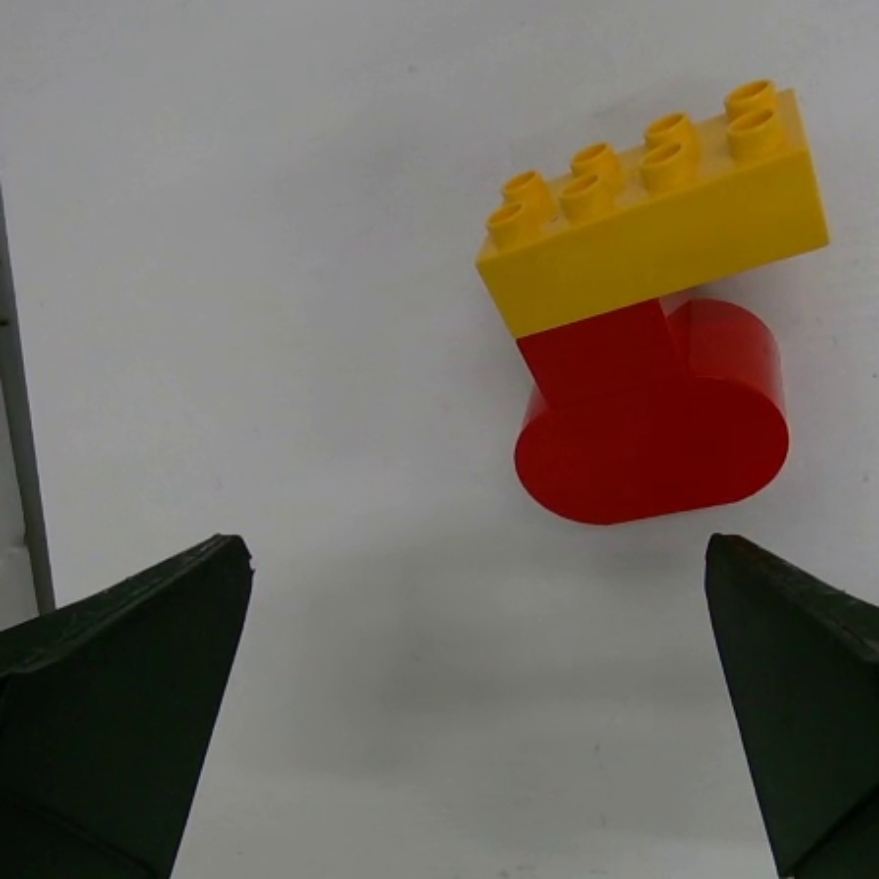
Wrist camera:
Input: If the gripper and the red block near x=681, y=431 were listed in the camera's left-to-right order, would the red block near x=681, y=431 come last? Return JSON.
Output: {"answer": "yes"}
Input: Where would you grab the yellow lego brick near x=716, y=199, its left or right side, to pull it in toward the middle of the image? Return JSON.
Output: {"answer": "left"}
Input: If paint floods the photo upward from the bottom, does the yellow lego brick near x=716, y=199 stay clear of it longer than the red block near x=681, y=431? Return JSON.
Output: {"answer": "yes"}
Input: Using the usual image convention with the origin at the top-left corner, which has a greater row index: the yellow lego brick near x=716, y=199 or the red block near x=681, y=431? Return JSON.
Output: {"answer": "the red block"}
